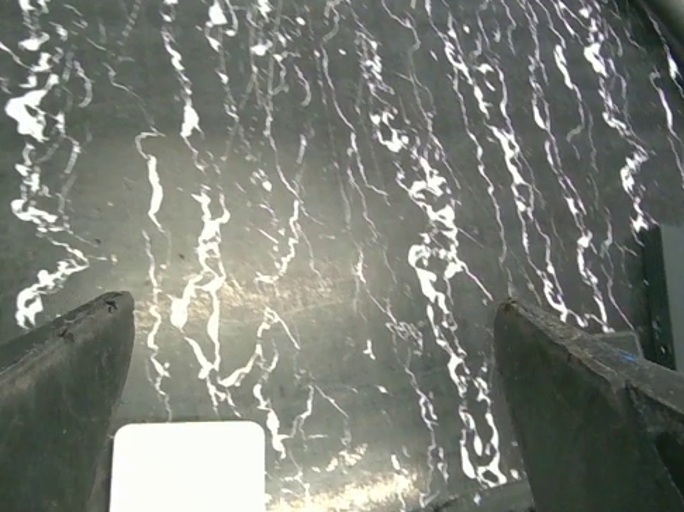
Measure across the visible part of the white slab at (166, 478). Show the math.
Actual size ≈ 10.4 cm
Opposite edges: (112, 480), (264, 476)
Apparent size = √((264 − 112)² + (480 − 476)²) = 152 px
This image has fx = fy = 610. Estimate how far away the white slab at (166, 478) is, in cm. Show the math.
Depth = focal length × actual size / apparent size = 610 × 10.4 / 152 = 41.7 cm
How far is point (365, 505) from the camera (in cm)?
47.6
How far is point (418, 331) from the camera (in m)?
0.532
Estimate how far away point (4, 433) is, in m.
0.090
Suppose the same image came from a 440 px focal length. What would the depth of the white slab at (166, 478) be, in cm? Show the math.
Depth = focal length × actual size / apparent size = 440 × 10.4 / 152 = 30.1 cm
